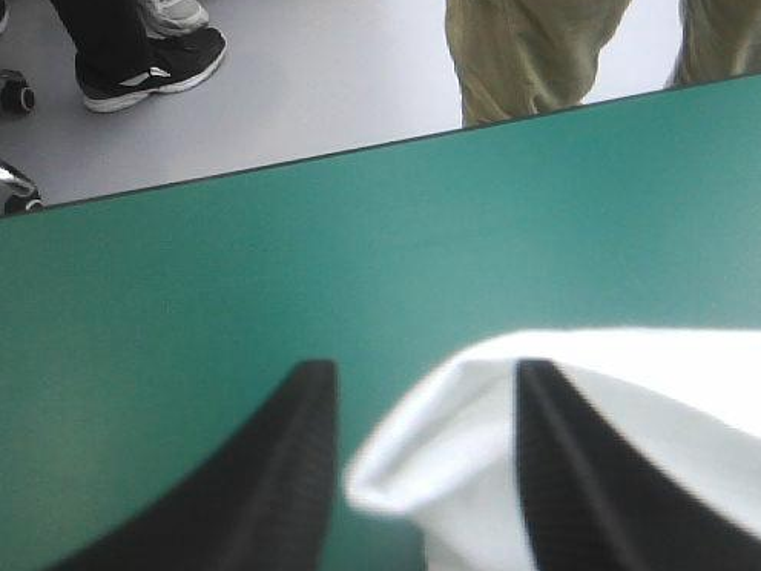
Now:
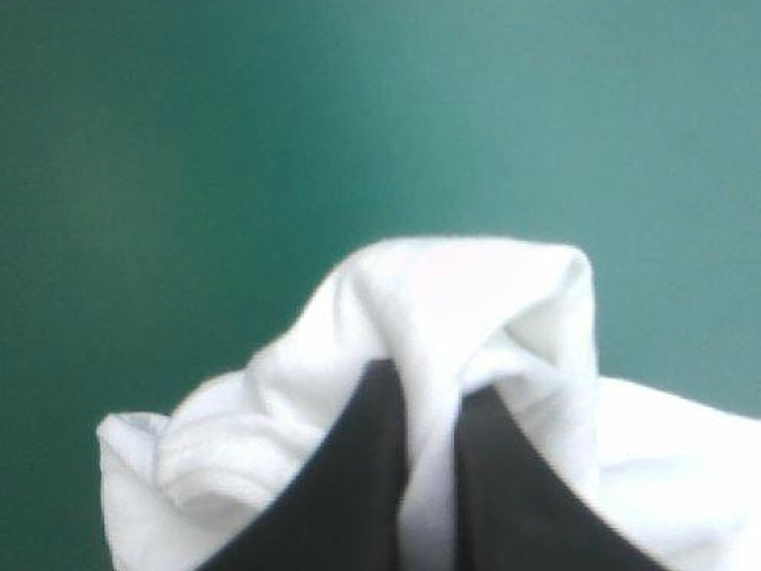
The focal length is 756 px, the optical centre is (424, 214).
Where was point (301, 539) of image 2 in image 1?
on the gripper
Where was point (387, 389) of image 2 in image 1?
on the gripper
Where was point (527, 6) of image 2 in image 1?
[747, 293]
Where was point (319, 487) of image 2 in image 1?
on the gripper
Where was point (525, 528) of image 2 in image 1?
on the gripper
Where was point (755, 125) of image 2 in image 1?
out of view
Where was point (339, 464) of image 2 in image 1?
on the gripper
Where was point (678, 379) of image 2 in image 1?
out of view
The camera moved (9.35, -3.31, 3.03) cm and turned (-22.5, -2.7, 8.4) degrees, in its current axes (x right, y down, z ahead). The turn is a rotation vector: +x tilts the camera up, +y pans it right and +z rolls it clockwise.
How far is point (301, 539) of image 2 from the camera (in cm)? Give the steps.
In image 1: it moves with the camera, so can't triangulate
Depth ≈ 7.0 cm
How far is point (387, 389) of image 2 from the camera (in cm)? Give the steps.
In image 1: it moves with the camera, so can't triangulate
Depth ≈ 10.4 cm
